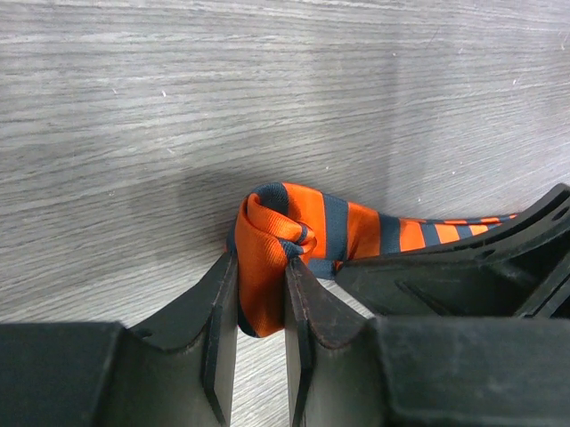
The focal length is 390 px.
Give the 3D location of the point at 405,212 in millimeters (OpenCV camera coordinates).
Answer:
(83, -1, 269)

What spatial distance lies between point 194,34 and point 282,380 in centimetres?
19.0

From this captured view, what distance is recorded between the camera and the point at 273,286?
5.24 inches

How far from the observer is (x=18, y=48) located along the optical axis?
112 mm

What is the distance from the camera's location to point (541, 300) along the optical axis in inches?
6.37

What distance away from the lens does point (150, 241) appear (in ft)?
0.506

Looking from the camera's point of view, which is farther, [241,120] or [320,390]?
[241,120]

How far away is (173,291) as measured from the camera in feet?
0.546

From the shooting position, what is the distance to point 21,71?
0.114 m

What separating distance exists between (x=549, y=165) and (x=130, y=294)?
0.454 metres

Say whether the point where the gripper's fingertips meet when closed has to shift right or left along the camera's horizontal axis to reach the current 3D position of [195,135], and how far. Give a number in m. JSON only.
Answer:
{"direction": "left", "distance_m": 0.026}

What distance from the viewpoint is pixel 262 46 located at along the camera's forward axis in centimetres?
16.7

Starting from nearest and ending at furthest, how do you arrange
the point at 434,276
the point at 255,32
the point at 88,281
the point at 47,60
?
the point at 47,60
the point at 88,281
the point at 255,32
the point at 434,276

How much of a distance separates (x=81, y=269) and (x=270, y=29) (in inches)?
4.96

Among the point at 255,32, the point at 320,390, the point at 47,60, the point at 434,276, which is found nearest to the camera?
the point at 320,390

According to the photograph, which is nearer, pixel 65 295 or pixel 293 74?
pixel 65 295

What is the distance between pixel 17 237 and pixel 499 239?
0.207 metres

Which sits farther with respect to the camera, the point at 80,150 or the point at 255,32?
the point at 255,32

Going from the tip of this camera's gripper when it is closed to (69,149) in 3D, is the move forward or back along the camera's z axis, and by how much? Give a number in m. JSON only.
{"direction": "back", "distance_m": 0.021}

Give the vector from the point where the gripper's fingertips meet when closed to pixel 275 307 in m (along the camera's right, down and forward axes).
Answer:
(0.007, 0.015, -0.013)

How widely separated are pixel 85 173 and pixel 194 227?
0.164 ft

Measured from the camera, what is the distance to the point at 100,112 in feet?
0.429

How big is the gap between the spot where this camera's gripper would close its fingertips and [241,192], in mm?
41

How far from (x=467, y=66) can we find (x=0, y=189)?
287 millimetres

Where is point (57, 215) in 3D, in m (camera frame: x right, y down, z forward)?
(-0.080, 0.001, 0.130)

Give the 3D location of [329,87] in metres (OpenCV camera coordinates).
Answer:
(0.022, -0.064, 0.197)

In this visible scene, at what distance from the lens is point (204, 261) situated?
0.569 feet
